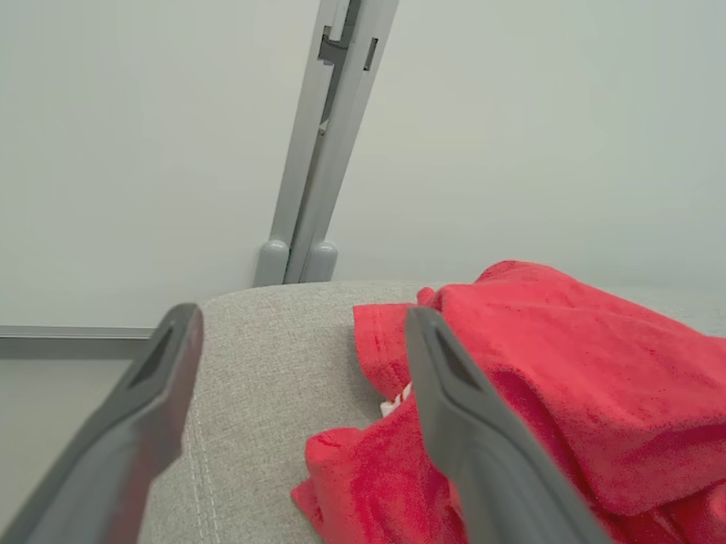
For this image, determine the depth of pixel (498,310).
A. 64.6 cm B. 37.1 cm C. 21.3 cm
C
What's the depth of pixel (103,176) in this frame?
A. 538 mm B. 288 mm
A
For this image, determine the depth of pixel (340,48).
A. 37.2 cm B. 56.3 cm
B
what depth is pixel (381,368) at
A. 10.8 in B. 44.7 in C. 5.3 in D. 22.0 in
A
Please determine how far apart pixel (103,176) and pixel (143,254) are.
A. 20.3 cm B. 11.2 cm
B
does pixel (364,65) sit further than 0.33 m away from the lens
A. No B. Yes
B
